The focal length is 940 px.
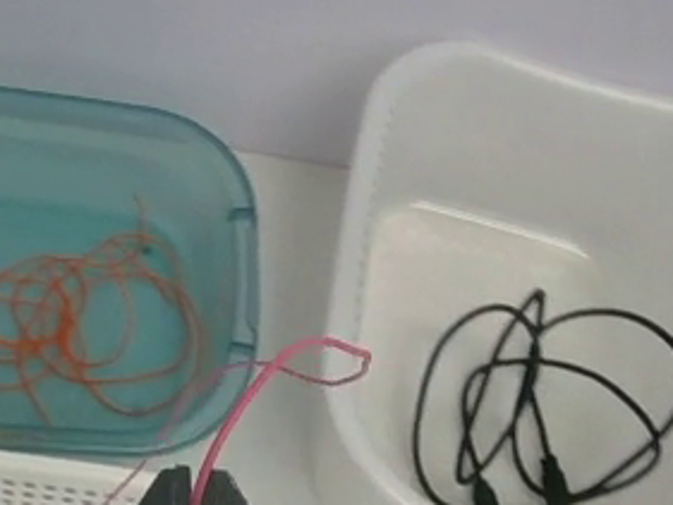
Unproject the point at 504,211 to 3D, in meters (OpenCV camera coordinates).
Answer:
(0.125, -0.030, 0.767)

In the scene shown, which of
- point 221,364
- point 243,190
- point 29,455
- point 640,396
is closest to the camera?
point 29,455

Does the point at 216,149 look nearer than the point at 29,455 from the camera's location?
No

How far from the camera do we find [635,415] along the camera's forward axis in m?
0.68

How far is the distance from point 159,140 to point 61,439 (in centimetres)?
23.9

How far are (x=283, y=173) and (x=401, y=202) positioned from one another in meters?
0.10

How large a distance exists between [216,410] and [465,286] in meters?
0.24

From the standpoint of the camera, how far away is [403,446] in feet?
2.15

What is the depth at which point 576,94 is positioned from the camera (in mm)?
684

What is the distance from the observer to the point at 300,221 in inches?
29.16

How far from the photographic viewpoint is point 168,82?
0.68 metres

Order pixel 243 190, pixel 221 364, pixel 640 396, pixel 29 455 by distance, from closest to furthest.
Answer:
pixel 29 455 → pixel 221 364 → pixel 243 190 → pixel 640 396

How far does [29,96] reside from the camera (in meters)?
0.65

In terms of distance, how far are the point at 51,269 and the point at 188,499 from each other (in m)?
0.56

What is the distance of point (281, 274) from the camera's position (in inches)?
27.95

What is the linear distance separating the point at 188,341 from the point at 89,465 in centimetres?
16.0

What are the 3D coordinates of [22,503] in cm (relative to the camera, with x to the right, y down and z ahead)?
(-18.6, 14.7, 52.1)

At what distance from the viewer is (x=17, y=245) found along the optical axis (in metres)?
0.65

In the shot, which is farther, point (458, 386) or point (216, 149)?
point (458, 386)

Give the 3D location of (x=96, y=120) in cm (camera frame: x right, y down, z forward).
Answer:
(-17.3, -9.4, 66.6)

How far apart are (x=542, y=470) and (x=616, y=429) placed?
6.2 centimetres

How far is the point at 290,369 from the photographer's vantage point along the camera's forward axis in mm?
629

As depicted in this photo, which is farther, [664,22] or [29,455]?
[664,22]
